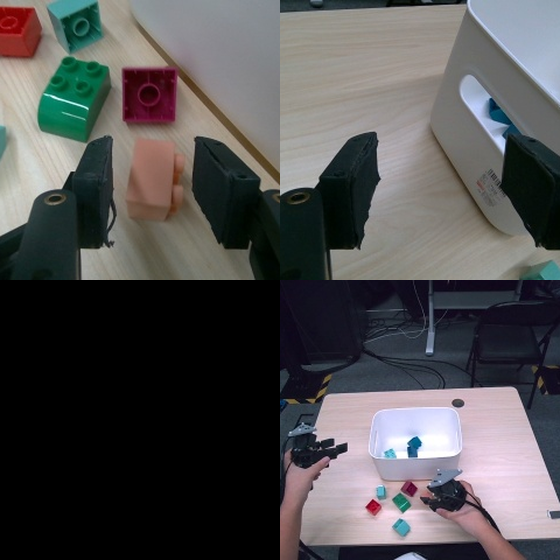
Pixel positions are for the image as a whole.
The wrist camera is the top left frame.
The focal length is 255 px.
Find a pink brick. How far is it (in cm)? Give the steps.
Pixel: (153, 178)
Endpoints: (152, 219), (161, 140)
Size in pixels = √((161 - 152)² + (219 - 140)²) = 80 px
Actual size ≈ 3.8 cm
Distance from the camera = focal length × actual size / size in pixels = 255 × 3.8 / 80 = 12.1 cm
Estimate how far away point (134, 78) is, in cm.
15.1
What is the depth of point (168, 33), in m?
0.162
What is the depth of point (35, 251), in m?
0.049
